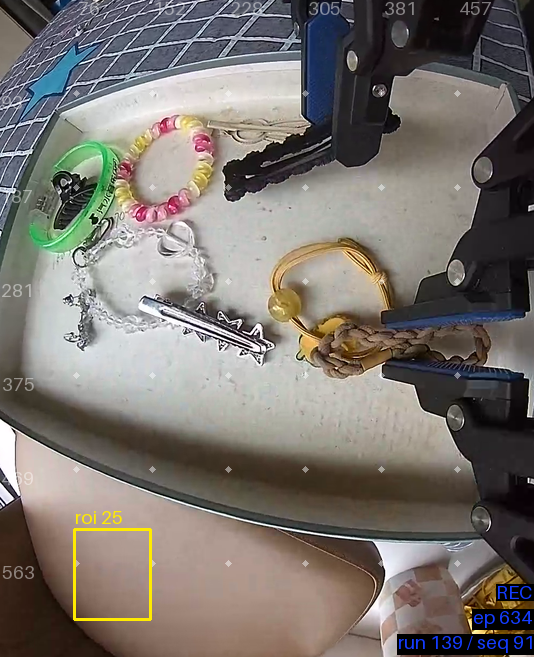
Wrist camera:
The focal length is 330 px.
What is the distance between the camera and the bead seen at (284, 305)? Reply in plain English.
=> It's about 13.3 centimeters away.
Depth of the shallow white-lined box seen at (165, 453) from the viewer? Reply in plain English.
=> Roughly 14.5 centimeters.
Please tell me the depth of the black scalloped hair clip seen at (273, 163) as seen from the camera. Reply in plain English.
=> It's roughly 12.8 centimeters from the lens.
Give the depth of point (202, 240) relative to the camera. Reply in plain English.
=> 15.5 centimeters, roughly.
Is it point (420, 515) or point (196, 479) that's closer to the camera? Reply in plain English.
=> Looks like point (420, 515).
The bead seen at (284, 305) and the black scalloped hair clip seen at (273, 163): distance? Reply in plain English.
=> That's roughly 6.1 centimeters.
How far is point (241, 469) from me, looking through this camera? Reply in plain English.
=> About 13.7 centimeters from the camera.
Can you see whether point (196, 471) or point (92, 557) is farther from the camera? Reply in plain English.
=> My answer is point (92, 557).
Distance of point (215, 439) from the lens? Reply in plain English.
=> It's 14.4 centimeters away.
